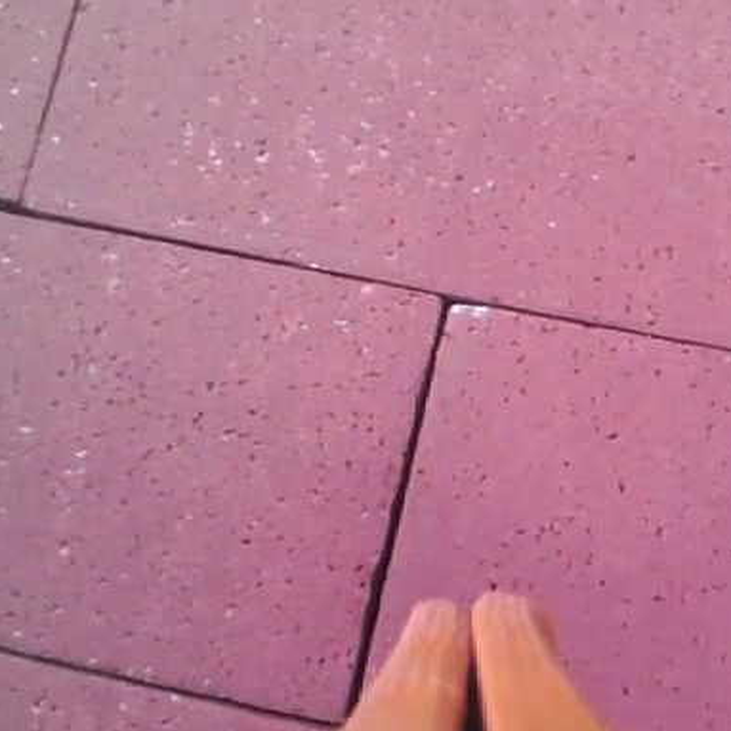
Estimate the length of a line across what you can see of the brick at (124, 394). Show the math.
True span ≈ 11.8 cm
Endpoints: (67, 659), (157, 245)
Span in pixels = √((157 - 67)² + (659 - 245)²) = 424 px
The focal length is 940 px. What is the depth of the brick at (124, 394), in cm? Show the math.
Distance = focal length × true span / span in pixels = 940 × 11.8 / 424 = 26.2 cm
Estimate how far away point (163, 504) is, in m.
0.261
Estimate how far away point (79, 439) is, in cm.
26.6
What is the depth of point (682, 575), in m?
0.246
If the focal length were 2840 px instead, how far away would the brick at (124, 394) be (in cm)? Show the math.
Distance = focal length × true span / span in pixels = 2840 × 11.8 / 424 = 79.0 cm
